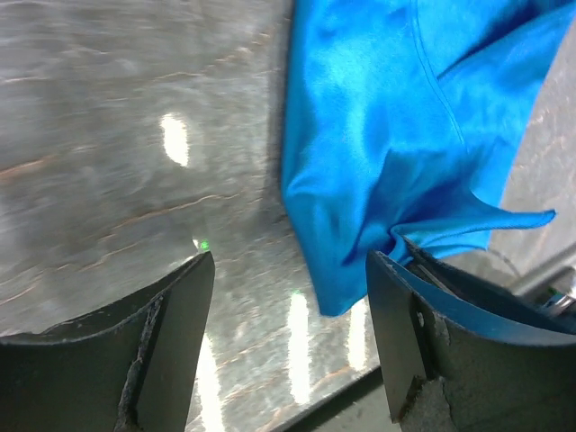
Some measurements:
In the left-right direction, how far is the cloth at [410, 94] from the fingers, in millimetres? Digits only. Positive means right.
+72
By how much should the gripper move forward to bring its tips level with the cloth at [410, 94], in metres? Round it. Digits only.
0.11
